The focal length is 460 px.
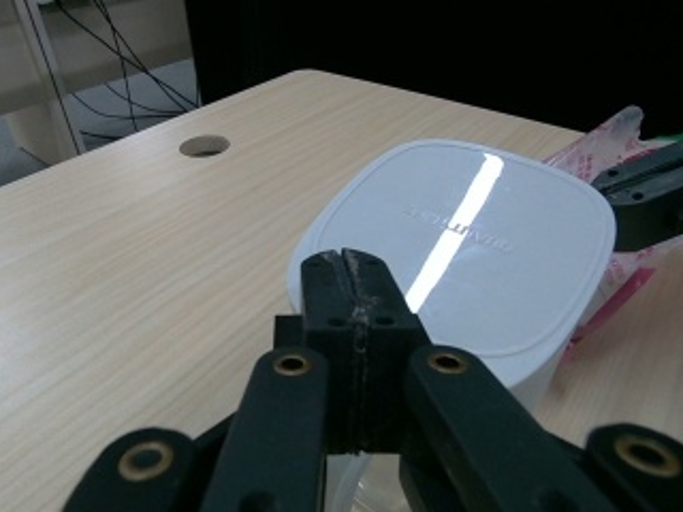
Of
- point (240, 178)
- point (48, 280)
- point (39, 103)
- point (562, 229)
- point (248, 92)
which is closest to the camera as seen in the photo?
point (562, 229)

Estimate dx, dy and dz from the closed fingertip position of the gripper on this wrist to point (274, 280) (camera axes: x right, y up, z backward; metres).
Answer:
(-0.044, -0.008, -0.182)

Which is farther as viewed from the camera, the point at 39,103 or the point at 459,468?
the point at 39,103

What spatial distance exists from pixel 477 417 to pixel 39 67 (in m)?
1.61

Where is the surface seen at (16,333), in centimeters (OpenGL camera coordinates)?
(-18.8, -4.5, -25.1)

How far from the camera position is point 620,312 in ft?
0.93

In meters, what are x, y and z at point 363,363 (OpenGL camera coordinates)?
(0.004, -0.019, -0.083)

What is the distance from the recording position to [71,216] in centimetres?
34.6

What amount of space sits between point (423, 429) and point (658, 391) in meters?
0.23

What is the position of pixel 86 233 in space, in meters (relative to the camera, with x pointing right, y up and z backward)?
(-0.190, 0.017, -0.330)

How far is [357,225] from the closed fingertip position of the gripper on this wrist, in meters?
0.04

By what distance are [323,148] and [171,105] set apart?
1.60m

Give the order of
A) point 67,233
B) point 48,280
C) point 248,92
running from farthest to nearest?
1. point 248,92
2. point 67,233
3. point 48,280

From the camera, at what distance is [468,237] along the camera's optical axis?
5.35 inches

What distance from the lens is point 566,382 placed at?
0.797ft

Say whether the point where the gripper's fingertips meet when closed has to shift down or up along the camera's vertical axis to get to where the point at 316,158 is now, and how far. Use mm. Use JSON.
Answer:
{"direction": "up", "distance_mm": 97}

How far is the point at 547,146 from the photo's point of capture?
1.512 ft

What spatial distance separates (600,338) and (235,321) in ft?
0.67

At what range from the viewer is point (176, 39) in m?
1.52

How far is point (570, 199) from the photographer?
0.453 feet

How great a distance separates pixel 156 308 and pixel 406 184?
0.600 ft

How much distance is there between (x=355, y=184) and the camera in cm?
16.4

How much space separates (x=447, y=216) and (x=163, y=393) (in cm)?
16.8

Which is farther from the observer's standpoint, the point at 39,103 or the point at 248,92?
the point at 39,103

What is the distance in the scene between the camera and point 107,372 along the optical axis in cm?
23.4

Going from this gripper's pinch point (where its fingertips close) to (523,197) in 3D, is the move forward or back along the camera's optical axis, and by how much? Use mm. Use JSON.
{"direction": "forward", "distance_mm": 29}

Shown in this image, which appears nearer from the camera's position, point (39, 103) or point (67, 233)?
point (67, 233)
